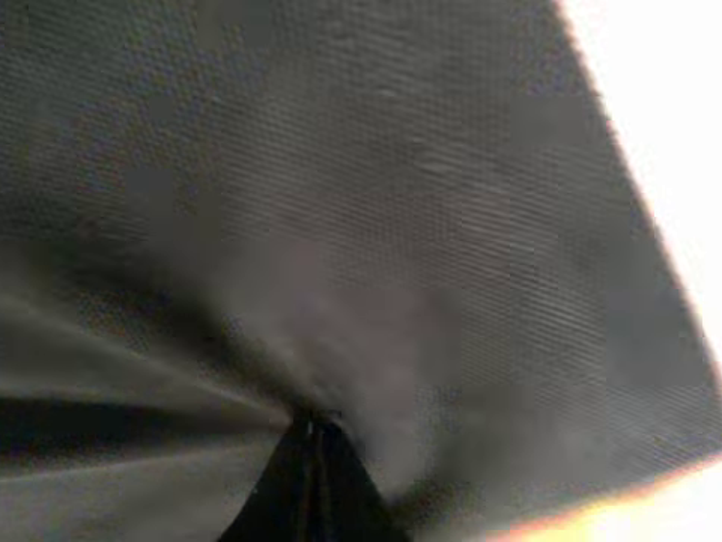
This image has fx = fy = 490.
Input: depth check: the spot at pixel (x=614, y=368) vs the spot at pixel (x=274, y=163), which is farther
Output: the spot at pixel (x=614, y=368)
Input: Tell me the distance from the viewpoint to the spot at pixel (x=448, y=356).
Output: 3.4 inches
Input: Depth estimate for the fabric at pixel (x=333, y=196), please.
Output: 2.7 inches
Input: How far does the spot at pixel (x=471, y=149) lie from the point of view of this shot?
Output: 2.6 inches
Input: How far away from the viewer does the spot at pixel (x=656, y=151) sit?
Output: 2.6 inches
Input: what is distance of the spot at pixel (x=187, y=228) to the camera
Output: 2.8 inches
Input: Estimate the camera's range to the spot at pixel (x=685, y=511).
Output: 4.9 inches
Input: Distance of the spot at pixel (x=187, y=228) relative to the fabric at pixel (x=333, y=196)?
Output: 0.9 inches
